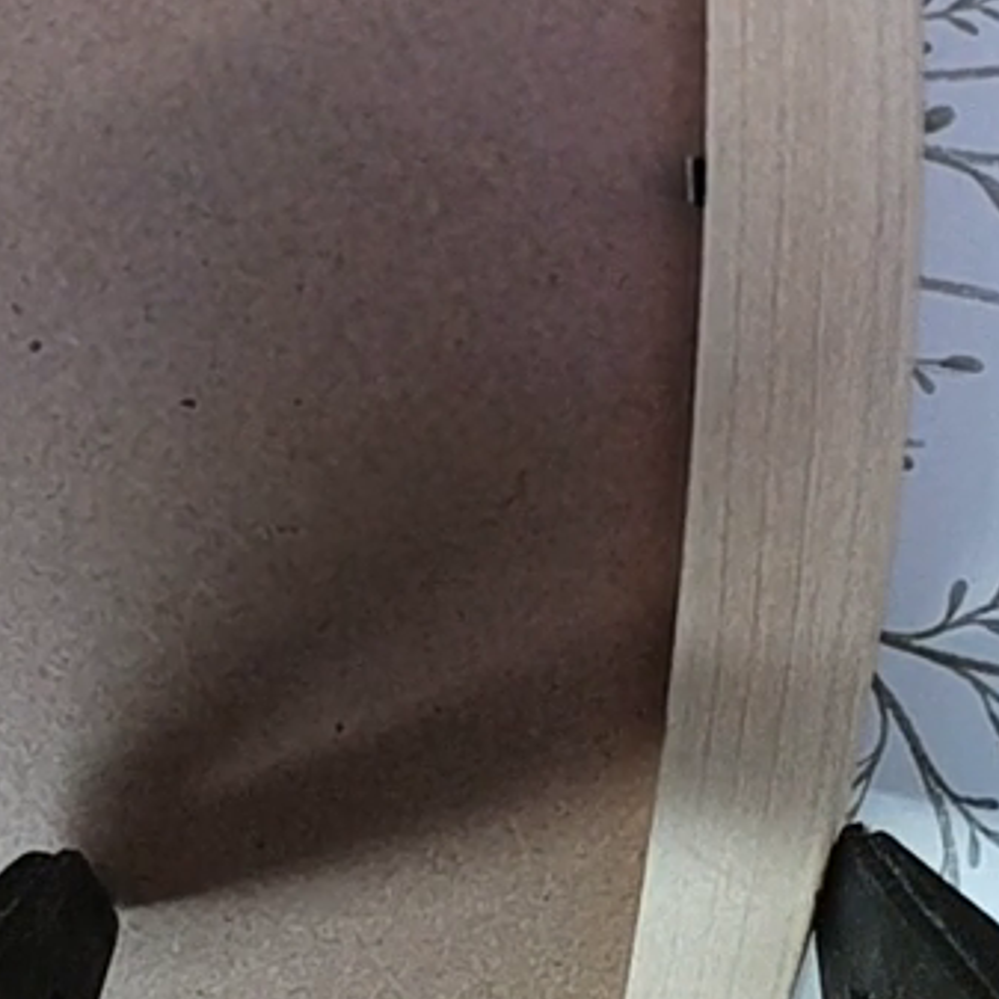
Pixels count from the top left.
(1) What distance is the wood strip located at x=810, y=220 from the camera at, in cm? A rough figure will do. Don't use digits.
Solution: Nine centimetres.
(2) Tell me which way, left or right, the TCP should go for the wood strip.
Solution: Right.
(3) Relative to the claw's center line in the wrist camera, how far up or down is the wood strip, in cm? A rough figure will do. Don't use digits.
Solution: Six centimetres up.
